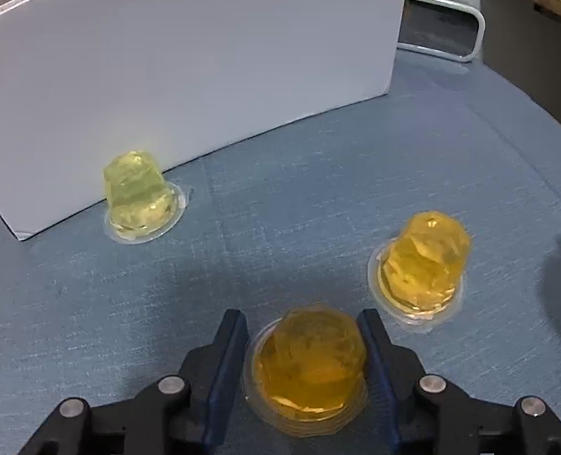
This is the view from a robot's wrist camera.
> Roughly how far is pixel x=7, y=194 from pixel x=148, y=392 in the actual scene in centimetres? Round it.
Around 14cm.
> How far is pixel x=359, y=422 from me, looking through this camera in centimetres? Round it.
Around 11cm.
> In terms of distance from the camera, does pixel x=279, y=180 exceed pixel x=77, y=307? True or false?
True.
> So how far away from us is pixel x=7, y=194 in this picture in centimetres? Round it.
Around 14cm.
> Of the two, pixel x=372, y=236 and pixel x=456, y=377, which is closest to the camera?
Pixel x=456, y=377.
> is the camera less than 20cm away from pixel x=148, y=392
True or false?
True.
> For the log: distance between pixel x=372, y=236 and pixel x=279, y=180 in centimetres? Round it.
Around 6cm.
